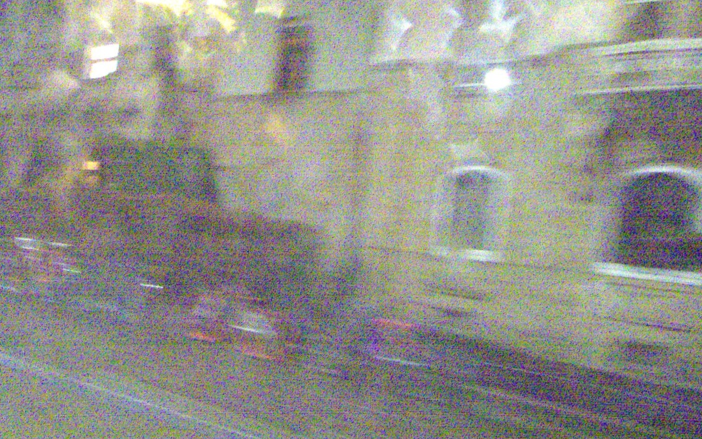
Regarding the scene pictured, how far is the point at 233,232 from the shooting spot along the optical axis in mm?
9198

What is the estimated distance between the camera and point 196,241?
8.42 m

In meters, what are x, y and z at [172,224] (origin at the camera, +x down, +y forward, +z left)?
(0.07, 8.16, 2.66)

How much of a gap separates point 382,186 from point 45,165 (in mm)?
12713

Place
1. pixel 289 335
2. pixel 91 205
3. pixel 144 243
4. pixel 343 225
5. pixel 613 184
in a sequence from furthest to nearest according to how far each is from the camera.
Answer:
pixel 343 225 → pixel 613 184 → pixel 91 205 → pixel 144 243 → pixel 289 335

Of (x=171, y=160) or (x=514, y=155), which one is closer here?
(x=171, y=160)

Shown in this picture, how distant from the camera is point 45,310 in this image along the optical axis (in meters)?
8.48

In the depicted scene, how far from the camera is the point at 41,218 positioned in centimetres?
972

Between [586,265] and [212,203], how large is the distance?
7066 mm

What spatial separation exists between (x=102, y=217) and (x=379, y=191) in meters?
6.26

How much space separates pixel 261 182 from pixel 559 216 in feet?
25.0

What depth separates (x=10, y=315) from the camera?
25.2 feet

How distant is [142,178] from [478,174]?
7.32m

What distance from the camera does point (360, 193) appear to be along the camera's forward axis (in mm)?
13474

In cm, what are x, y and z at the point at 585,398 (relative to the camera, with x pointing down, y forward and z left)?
(187, 618, -253)

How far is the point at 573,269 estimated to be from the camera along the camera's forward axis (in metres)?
10.9

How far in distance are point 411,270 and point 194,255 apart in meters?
5.73

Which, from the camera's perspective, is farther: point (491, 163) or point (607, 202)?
point (491, 163)

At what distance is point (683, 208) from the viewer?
15088 mm

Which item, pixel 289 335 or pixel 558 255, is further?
pixel 558 255

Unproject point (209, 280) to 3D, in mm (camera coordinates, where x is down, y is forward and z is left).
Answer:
(934, 8776, 2267)

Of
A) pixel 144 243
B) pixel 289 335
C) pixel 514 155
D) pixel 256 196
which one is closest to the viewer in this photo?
pixel 289 335

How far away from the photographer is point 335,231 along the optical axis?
13.7m
